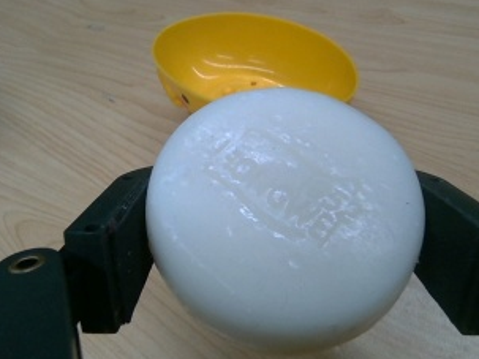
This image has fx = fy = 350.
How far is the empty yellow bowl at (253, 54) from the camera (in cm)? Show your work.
Actual size ≈ 10.5 cm
Edges: (157, 65), (347, 53)
Apparent size = √((347 − 157)² + (65 − 53)²) = 190 px
Distance from the camera = focal length × actual size ÷ apparent size = 350 × 10.5 ÷ 190 = 19.3 cm
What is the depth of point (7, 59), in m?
0.333
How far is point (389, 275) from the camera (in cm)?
6.9
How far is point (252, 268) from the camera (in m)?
0.068
